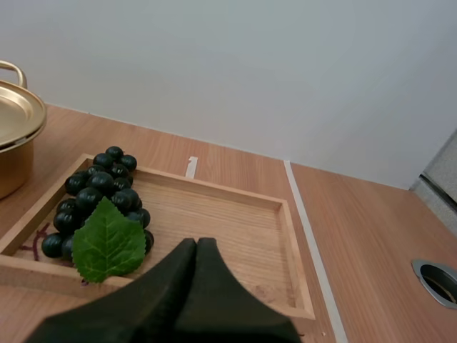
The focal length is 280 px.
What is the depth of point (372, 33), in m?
0.392
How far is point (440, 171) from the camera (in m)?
0.495
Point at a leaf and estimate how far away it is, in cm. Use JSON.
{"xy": [108, 244], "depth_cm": 20.9}
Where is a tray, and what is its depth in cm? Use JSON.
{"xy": [235, 229], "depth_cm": 31.8}
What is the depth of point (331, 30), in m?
0.390
